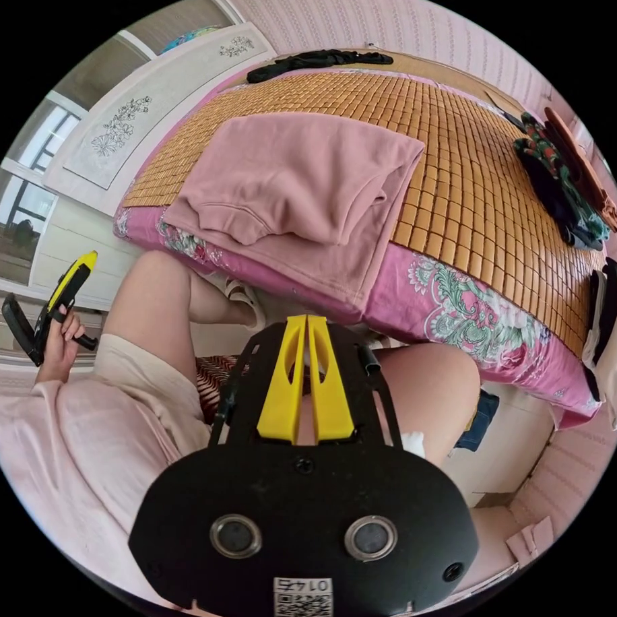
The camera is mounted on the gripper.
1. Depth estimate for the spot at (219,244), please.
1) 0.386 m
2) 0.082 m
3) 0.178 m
1
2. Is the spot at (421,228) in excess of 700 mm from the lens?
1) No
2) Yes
1
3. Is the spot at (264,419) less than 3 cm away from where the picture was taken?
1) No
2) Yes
1
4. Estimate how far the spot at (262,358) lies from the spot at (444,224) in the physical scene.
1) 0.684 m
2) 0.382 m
2
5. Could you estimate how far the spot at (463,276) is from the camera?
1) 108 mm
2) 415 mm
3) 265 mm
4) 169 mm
3
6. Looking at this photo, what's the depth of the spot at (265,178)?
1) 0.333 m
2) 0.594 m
1
